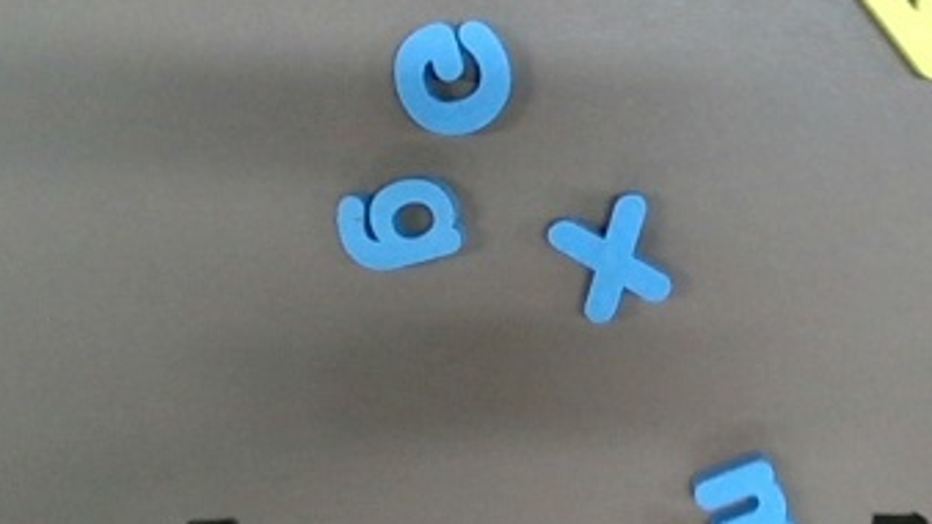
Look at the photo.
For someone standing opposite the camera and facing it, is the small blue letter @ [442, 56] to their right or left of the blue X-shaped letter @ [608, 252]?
Right
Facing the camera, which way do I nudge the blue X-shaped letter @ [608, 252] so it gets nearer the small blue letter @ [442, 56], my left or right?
Right
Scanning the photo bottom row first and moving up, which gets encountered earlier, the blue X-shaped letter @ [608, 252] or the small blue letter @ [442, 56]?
The blue X-shaped letter
